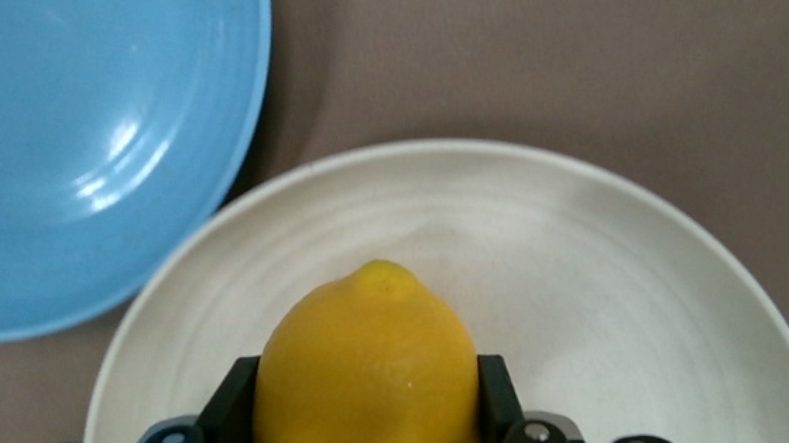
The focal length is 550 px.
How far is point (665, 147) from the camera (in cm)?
17.8
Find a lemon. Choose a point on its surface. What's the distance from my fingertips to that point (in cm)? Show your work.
Where the fingertips would meet: at (369, 378), depth ≈ 16.4 cm
Lemon: at (366, 416), depth ≈ 12.4 cm
Ahead = object depth - fingertip depth = 12.4 - 16.4 = -4.0 cm
Right of the fingertips ≈ 0.2 cm
Down from the fingertips ≈ -0.6 cm
Straight-line distance = √(ahead² + right² + down²) = √((-4.0)² + 0.2² + (-0.6)²) = 4.0 cm
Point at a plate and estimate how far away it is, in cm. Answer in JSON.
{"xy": [630, 326], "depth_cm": 16.8}
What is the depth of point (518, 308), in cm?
17.6
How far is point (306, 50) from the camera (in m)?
0.18
